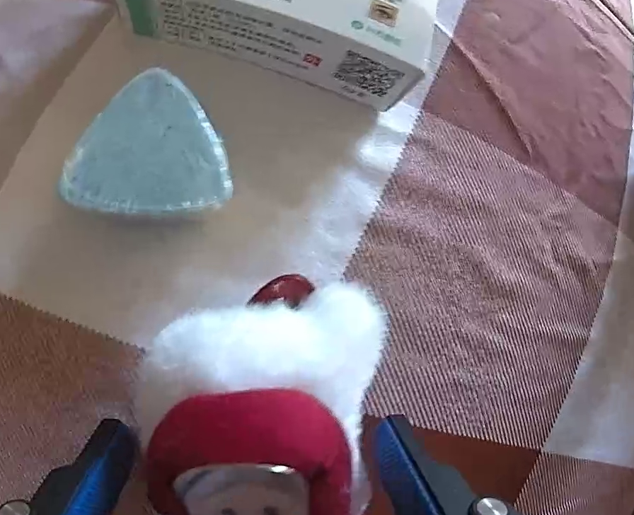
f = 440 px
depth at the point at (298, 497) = 7.2cm
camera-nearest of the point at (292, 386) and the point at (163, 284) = The point at (292, 386)
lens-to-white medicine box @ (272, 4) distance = 9.9cm
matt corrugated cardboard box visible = No
